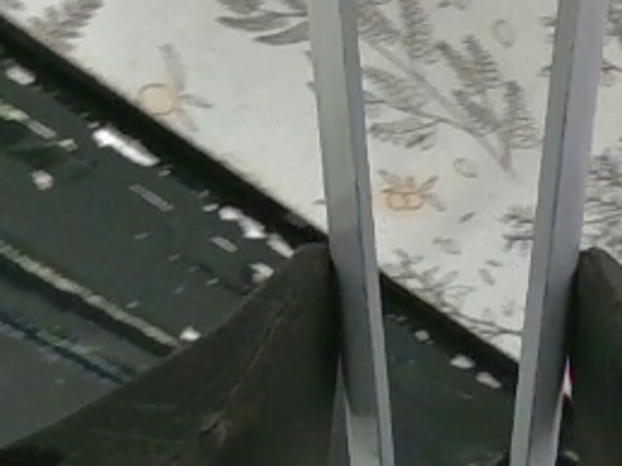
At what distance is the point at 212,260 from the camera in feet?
0.89

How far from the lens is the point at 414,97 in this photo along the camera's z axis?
24.5 cm

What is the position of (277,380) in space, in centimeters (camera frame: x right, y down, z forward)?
(-0.3, 1.4, 9.9)

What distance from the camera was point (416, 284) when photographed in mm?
276

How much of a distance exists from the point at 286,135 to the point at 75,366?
8.6 centimetres

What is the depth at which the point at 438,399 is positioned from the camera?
29.5 cm

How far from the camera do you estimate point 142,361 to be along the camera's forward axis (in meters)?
0.29

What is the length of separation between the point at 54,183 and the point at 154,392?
0.17m

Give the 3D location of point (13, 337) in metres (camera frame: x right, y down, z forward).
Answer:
(-0.074, 0.026, 0.278)

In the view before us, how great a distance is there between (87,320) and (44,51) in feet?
0.25

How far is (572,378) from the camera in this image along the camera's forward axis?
13.3cm

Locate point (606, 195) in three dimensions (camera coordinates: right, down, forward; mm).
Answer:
(76, -9, 260)

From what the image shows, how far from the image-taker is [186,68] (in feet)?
0.79

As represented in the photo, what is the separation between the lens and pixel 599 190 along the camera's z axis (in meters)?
0.26

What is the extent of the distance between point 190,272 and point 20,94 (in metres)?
0.06

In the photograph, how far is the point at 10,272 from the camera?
0.891 ft

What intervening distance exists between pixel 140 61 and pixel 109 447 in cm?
17.0
